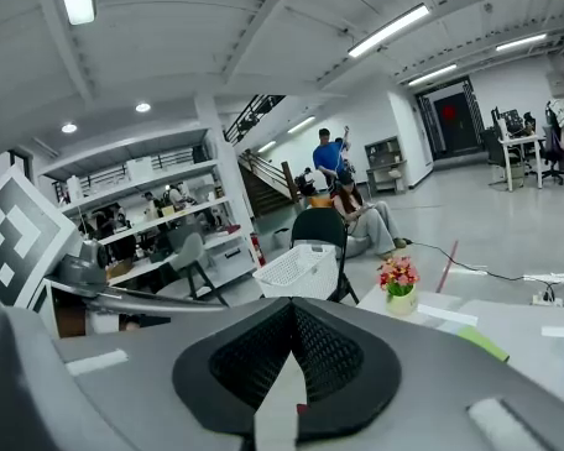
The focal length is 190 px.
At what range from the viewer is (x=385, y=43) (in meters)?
1.80

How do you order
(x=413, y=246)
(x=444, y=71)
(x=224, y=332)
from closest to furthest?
(x=224, y=332)
(x=413, y=246)
(x=444, y=71)

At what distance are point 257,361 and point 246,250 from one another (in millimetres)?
2077

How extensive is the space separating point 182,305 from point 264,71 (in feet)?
11.70

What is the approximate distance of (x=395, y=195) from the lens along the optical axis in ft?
11.90

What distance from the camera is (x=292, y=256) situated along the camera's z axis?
1026 mm

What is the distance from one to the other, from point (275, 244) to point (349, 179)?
154.9 centimetres

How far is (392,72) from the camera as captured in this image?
3155 mm

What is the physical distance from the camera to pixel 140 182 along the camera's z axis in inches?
61.33

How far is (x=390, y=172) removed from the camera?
350.1 cm

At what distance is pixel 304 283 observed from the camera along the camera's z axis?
2.444 feet

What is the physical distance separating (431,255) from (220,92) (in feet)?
11.14

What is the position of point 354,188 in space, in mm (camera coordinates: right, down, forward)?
(870, -437, 2114)

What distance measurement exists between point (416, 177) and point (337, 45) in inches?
131.26

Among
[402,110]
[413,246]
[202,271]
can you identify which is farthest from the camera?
[402,110]

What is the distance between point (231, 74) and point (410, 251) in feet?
10.27

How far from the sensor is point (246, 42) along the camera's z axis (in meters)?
1.57

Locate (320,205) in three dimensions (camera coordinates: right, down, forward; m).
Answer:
(0.477, -0.238, 2.243)

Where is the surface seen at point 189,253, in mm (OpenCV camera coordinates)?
(-825, 265, 1601)

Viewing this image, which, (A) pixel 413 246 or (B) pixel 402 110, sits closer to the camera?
(A) pixel 413 246

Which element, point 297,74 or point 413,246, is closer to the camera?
point 413,246

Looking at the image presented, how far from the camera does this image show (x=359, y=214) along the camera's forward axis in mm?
1879

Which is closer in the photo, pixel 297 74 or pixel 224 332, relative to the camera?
pixel 224 332
